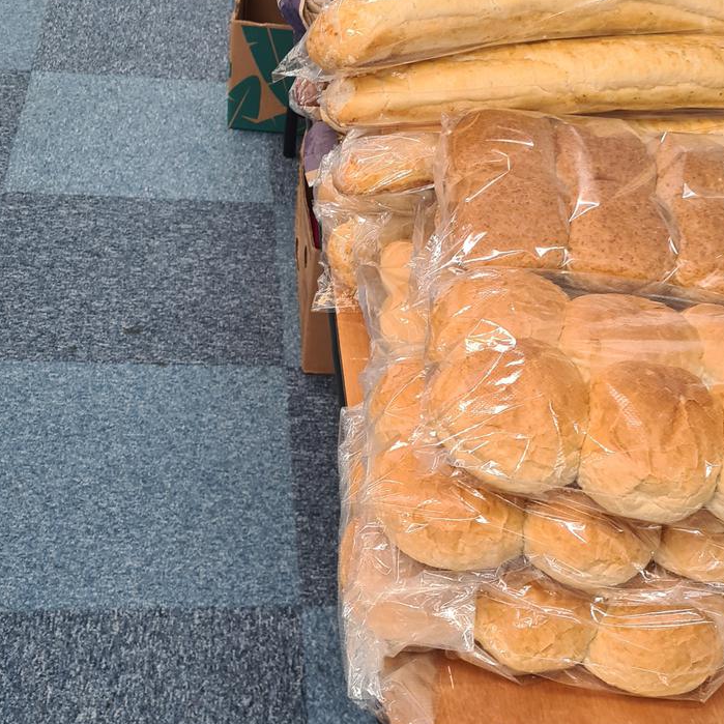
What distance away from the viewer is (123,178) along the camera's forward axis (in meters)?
2.38

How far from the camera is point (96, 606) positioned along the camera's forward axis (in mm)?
1582

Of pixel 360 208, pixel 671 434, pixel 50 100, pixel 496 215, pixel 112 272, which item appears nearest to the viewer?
pixel 671 434

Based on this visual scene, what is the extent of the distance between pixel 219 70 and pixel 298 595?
1.56 m

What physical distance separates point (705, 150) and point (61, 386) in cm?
123

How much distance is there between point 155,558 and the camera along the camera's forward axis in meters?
1.65

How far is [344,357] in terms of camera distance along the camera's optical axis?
111 cm

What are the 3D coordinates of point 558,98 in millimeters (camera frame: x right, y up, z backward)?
(181, 242, -1038)

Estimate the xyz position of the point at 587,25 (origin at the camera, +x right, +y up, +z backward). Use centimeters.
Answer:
(21, 32, -105)

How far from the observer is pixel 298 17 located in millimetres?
1394

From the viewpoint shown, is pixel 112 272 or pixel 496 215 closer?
pixel 496 215

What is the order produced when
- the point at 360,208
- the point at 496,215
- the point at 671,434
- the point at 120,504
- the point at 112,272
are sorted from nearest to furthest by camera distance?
the point at 671,434 < the point at 496,215 < the point at 360,208 < the point at 120,504 < the point at 112,272

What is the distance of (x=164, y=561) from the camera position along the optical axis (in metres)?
1.65

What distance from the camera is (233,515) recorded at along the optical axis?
67.9 inches

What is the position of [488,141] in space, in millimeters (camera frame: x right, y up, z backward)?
(106, 186, -958)

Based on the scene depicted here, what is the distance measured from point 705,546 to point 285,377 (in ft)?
4.06

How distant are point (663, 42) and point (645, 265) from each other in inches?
11.7

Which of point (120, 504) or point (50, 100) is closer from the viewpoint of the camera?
point (120, 504)

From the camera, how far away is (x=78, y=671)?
1507 millimetres

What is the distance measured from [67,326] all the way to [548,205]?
1.29 meters

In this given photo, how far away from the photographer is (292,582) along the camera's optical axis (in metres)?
1.64

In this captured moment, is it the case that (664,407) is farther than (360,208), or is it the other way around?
(360,208)

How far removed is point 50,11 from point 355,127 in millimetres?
2106
